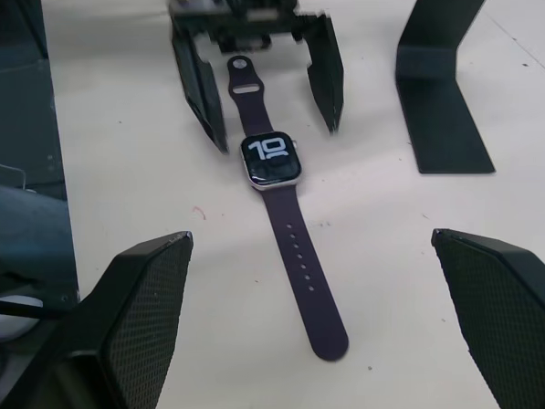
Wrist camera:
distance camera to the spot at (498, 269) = 7.3 cm
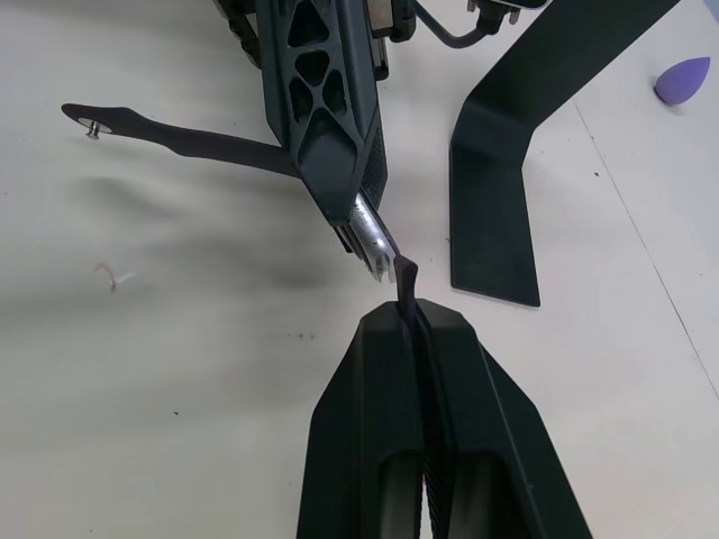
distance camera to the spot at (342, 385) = 7.3 cm
